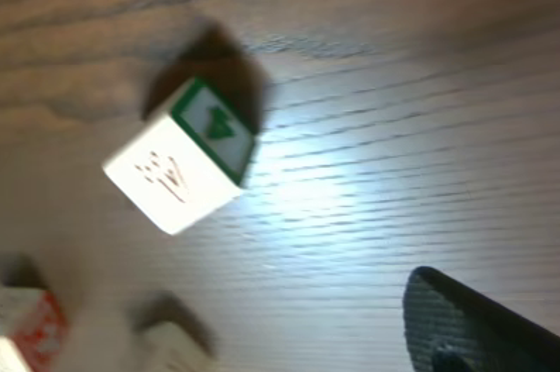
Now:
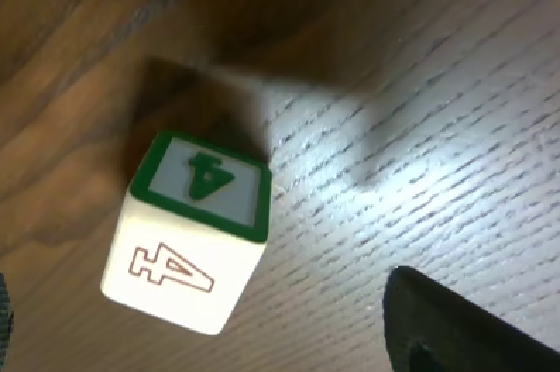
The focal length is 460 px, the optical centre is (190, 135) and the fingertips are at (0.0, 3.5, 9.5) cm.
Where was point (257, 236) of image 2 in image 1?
[237, 181]
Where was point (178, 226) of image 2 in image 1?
[190, 150]
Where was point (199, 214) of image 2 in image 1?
[207, 149]
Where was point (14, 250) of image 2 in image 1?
[25, 106]
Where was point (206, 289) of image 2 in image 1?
[182, 200]
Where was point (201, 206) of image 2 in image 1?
[209, 144]
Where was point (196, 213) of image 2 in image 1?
[206, 148]
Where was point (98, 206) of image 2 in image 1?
[115, 105]
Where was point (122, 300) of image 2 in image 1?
[117, 183]
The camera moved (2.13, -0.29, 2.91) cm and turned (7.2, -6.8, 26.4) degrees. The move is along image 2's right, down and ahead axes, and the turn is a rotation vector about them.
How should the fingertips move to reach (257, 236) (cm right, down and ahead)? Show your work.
In image 1: (237, 181)
Lens distortion: small
With the camera's turn undone = (237, 181) rotated by (-7.2, 6.8, -26.4) degrees = (322, 200)
Shift in x = 322 - 257 = 65 px
Pixels from centre = 322 - 190 = 132 px
Depth = (focal length * move right - pixels from centre * move ahead) / shift = (460 * 2.13 - 132 * 2.91) / 65 = (979.8 - 384.12) / 65 = 595.68 / 65 = 9.2 cm
Right of the camera = (x - centre x) * depth / focal length = (257 - 190) * 9.2 / 460 = 1.3 cm
Down from the camera = (y - centre y) * depth / focal length = (236 - 135) * 9.2 / 460 = 2.0 cm
Offset = (right, down, depth) - fingertips = (1.3, 2.0, 9.2) - (0.0, 3.5, 9.5) = (1.3, -1.5, -0.3) cm
Between the fingers? maybe
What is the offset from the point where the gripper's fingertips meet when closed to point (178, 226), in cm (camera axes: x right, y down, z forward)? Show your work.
In image 1: (190, 150)
Lens distortion: small
With the camera's turn undone = (190, 150) rotated by (-7.2, 6.8, -26.4) degrees = (263, 193)
Shift in x = 263 - 178 = 85 px
Pixels from centre = 263 - 190 = 73 px
Depth = (focal length * move right - pixels from centre * move ahead) / shift = (460 * 2.13 - 73 * 2.91) / 85 = (979.8 - 212.43) / 85 = 767.37 / 85 = 9.0 cm
Right of the camera = (x - centre x) * depth / focal length = (178 - 190) * 9.0 / 460 = -0.2 cm
Down from the camera = (y - centre y) * depth / focal length = (226 - 135) * 9.0 / 460 = 1.8 cm
Offset = (right, down, depth) - fingertips = (-0.2, 1.8, 9.0) - (0.0, 3.5, 9.5) = (-0.2, -1.7, -0.5) cm
Between the fingers? maybe
